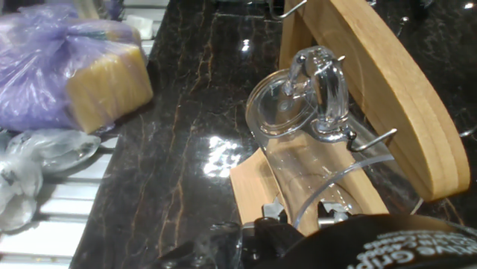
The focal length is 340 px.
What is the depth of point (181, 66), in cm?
51.9
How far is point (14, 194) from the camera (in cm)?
33.6
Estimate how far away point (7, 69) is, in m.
0.354
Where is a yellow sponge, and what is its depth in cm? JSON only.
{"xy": [82, 74], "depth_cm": 36.4}
